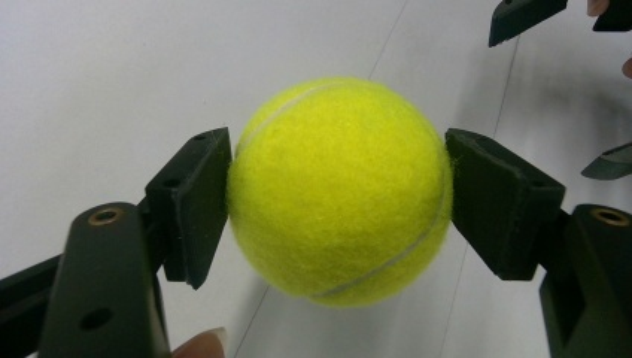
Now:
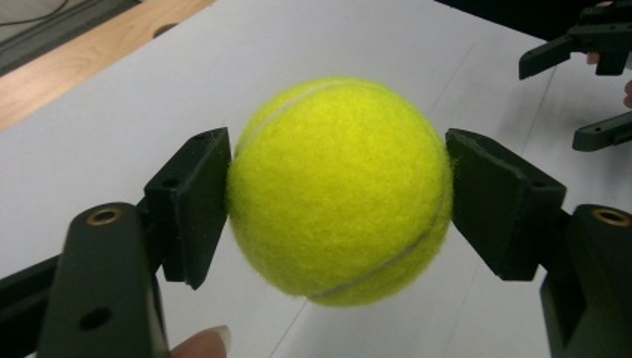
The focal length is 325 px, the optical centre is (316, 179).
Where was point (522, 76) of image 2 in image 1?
[495, 39]
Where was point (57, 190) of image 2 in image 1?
out of view
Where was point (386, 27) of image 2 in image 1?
out of view
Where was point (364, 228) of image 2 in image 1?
moved
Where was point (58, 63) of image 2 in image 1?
out of view
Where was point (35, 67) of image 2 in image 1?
out of view
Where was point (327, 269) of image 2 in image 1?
moved
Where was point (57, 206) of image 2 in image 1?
out of view
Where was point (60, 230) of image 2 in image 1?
out of view
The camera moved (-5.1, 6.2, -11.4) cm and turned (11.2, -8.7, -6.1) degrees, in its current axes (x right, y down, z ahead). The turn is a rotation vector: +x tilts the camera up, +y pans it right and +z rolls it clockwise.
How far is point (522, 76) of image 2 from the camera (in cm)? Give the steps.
Same point in image 1: (495, 39)
Lens distortion: small
With the camera's turn undone = (495, 39) rotated by (-11.2, 8.7, 6.1) degrees = (564, 122)
Disparity in y = 122 - 76 = 46 px
Pixels from centre = 122 - 179 = -57 px
Depth = (focal length * move down - pixels from centre * move ahead) / disparity = (325 * 6.2 - (-57) * (-11.4)) / 46 = (2015 - 649.8) / 46 = 1365.2 / 46 = 29.7 cm
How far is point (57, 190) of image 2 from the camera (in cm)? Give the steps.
Same point in image 1: out of view, so can't triangulate
Depth ≈ 25.0 cm
